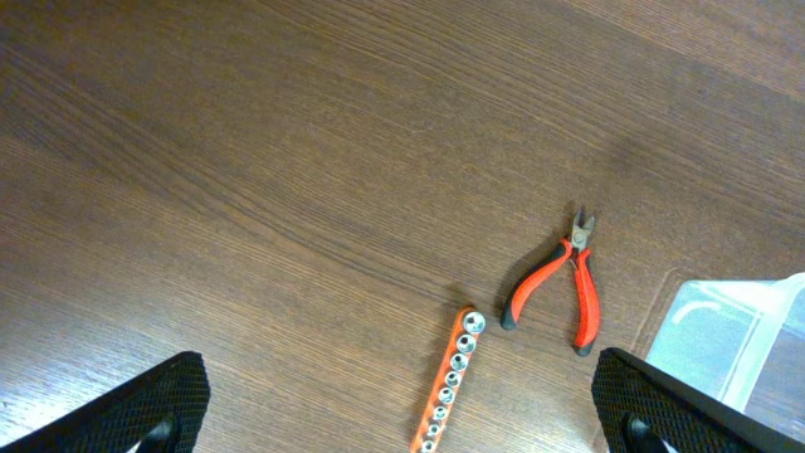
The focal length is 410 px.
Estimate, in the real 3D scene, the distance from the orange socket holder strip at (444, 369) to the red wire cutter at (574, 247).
13.7 centimetres
